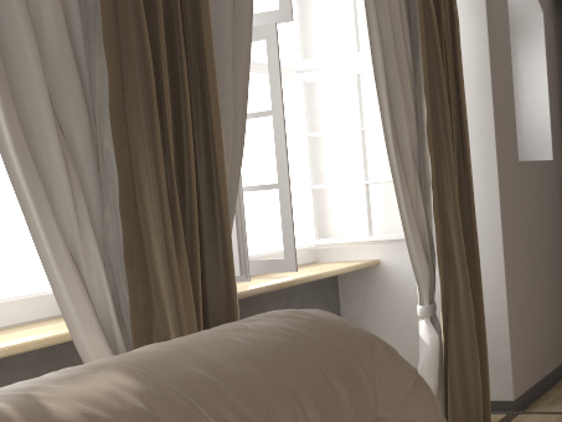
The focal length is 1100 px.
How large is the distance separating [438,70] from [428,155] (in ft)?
1.36

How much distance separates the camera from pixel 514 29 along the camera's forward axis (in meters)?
6.55

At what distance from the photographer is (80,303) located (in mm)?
2656

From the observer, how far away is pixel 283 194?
161 inches

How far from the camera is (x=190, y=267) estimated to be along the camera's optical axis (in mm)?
3029

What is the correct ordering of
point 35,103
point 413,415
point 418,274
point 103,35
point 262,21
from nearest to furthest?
point 413,415, point 35,103, point 103,35, point 262,21, point 418,274

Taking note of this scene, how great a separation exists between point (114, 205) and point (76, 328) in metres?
0.37

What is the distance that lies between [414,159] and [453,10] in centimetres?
81

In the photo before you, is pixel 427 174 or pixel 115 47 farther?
pixel 427 174

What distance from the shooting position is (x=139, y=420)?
1640 millimetres

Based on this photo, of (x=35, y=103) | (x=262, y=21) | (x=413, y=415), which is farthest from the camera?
(x=262, y=21)

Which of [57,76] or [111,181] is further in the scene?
[111,181]

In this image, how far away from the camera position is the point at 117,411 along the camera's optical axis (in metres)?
1.63

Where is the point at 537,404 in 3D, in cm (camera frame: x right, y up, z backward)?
(131, -99, -557)

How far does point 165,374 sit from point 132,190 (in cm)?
101

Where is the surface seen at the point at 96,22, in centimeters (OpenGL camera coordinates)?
(-47, 47, -282)

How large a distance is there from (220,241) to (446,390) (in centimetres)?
219

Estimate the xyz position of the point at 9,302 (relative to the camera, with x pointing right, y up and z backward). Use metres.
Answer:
(-0.91, -0.30, -3.66)

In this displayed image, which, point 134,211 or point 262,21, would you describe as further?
point 262,21

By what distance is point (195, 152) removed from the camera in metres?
3.07

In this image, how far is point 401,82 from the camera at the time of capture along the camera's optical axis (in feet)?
15.3

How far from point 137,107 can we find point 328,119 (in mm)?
3102

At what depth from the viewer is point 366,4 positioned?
4.48 meters
